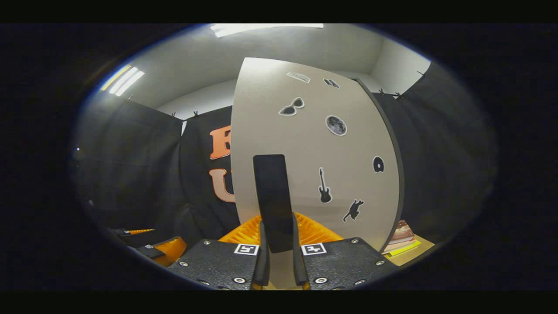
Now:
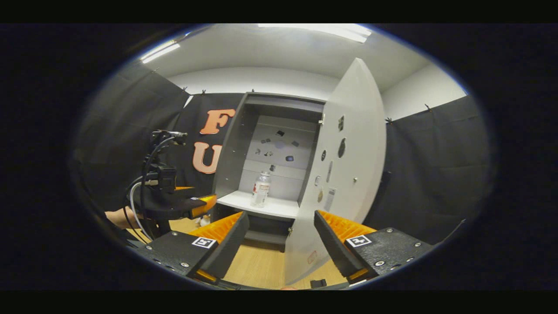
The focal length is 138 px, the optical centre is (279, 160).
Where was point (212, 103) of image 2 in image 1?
[211, 123]
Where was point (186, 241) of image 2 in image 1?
on the gripper
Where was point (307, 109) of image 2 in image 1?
hidden
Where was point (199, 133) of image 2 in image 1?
[209, 159]
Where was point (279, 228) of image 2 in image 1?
hidden
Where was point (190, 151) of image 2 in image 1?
[207, 181]
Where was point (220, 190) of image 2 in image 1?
hidden
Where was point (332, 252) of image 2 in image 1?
on the gripper
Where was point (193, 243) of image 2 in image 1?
on the gripper
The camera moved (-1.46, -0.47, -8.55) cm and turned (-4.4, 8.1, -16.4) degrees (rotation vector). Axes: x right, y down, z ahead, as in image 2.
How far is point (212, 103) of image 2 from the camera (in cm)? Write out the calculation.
In image 1: (211, 123)
Lens distortion: too large to triangulate
Depth ≈ 116.4 cm
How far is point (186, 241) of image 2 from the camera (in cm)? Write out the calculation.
In image 1: it moves with the camera, so can't triangulate
Depth ≈ 6.1 cm
